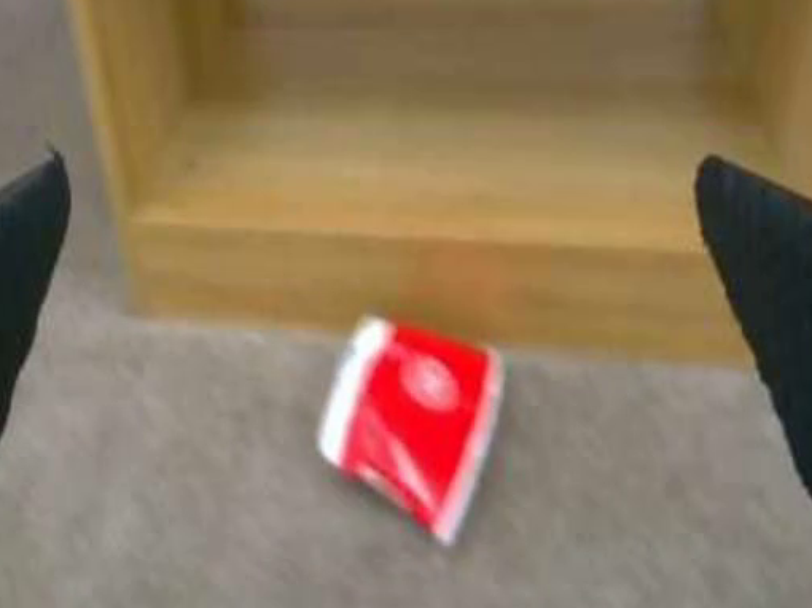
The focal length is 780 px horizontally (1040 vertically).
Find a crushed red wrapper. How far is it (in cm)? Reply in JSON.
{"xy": [411, 422], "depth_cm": 58.2}
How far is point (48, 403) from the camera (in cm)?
69.1
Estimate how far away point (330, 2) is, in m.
0.938
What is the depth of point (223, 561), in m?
0.580
